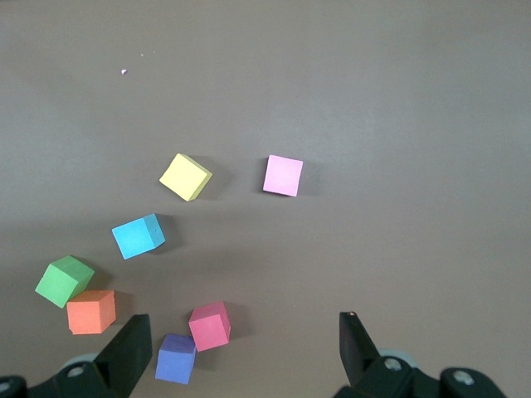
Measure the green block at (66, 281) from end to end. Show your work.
Physical span ≈ 7.2 cm
Edges: (46, 269), (81, 291)
Span in the image = sqrt((81 - 46)^2 + (291 - 269)^2) = 41 px
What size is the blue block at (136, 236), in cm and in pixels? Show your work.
Physical span ≈ 7.7 cm
Edges: (118, 244), (160, 228)
Span in the image = sqrt((160 - 118)^2 + (244 - 228)^2) = 45 px
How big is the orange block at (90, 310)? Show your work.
Physical span ≈ 8.1 cm
Edges: (90, 290), (92, 333)
Span in the image = sqrt((92 - 90)^2 + (333 - 290)^2) = 43 px
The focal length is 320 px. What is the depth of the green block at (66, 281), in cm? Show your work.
Distance = focal length * physical span / span in the image = 320 * 7.2 / 41 = 56.2 cm
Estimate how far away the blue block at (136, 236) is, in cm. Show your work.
Distance = focal length * physical span / span in the image = 320 * 7.7 / 45 = 54.8 cm
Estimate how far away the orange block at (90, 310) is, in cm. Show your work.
Distance = focal length * physical span / span in the image = 320 * 8.1 / 43 = 60.3 cm
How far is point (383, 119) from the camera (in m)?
0.601
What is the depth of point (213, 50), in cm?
59.0
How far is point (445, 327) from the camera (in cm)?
63.9
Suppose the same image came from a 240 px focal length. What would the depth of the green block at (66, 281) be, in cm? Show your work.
Distance = focal length * physical span / span in the image = 240 * 7.2 / 41 = 42.1 cm
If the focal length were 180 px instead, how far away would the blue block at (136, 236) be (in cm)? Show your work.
Distance = focal length * physical span / span in the image = 180 * 7.7 / 45 = 30.8 cm
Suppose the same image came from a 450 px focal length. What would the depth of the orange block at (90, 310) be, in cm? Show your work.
Distance = focal length * physical span / span in the image = 450 * 8.1 / 43 = 84.8 cm
